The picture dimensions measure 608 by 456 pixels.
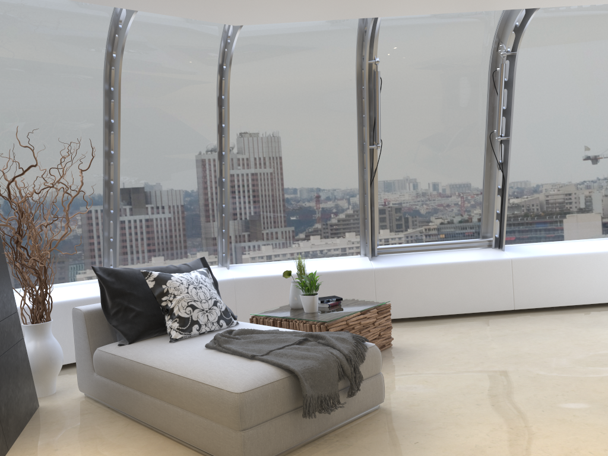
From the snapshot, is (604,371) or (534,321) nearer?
(604,371)

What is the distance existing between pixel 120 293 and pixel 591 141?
534 cm

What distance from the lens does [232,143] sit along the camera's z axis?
5.85 m

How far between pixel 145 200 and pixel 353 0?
2916 mm

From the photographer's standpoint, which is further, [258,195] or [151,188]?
[258,195]

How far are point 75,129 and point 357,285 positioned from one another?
10.7ft

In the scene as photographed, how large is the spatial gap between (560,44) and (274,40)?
3.07 meters

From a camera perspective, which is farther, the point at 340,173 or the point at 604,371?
the point at 340,173

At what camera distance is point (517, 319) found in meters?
5.61

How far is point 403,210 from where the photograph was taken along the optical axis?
6184 millimetres

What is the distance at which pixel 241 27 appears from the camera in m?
4.83

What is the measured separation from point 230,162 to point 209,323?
2.52 meters

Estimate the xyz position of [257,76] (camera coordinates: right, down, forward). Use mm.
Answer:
(-492, -1617, 5635)

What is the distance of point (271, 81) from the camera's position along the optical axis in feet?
18.6

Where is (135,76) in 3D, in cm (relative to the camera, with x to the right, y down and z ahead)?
(-164, -147, 513)

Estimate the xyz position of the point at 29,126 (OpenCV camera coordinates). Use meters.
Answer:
(-2.47, -0.92, 4.75)

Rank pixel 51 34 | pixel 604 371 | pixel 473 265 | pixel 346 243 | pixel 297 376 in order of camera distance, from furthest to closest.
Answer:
pixel 346 243 → pixel 473 265 → pixel 51 34 → pixel 604 371 → pixel 297 376

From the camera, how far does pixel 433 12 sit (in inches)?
175

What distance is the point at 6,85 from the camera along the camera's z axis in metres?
4.56

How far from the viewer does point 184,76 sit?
17.7 feet

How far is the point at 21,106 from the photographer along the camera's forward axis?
4.67 metres

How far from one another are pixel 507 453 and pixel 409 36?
4207 millimetres

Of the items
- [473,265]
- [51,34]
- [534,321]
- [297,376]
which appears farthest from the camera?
[473,265]
